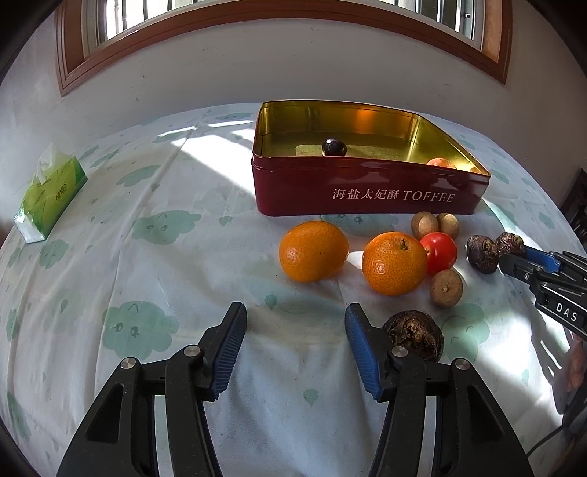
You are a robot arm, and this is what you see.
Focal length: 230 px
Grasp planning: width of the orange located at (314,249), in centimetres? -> Approx. 4.1 cm
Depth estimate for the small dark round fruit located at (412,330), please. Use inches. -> Approx. 3.7 in
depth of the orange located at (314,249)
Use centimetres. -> Approx. 12.2 cm
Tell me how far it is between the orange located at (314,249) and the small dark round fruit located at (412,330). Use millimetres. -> Approx. 67 mm
